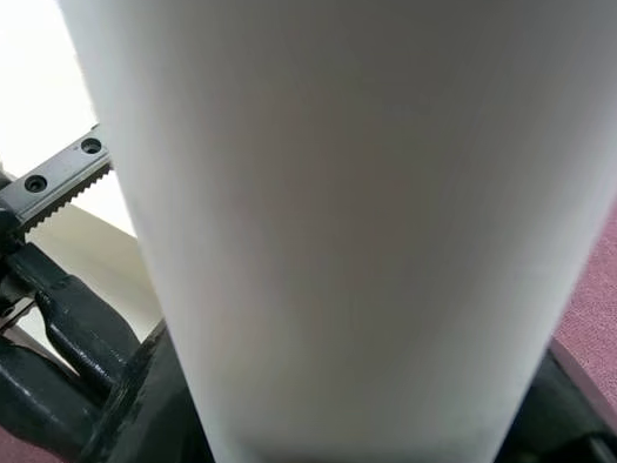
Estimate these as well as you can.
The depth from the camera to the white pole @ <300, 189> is 5 cm.
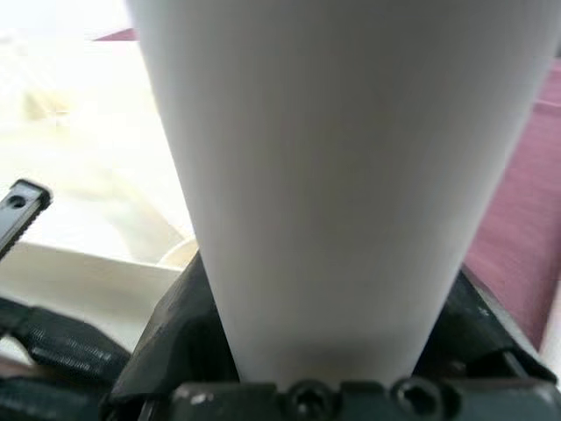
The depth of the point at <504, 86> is 4 cm.
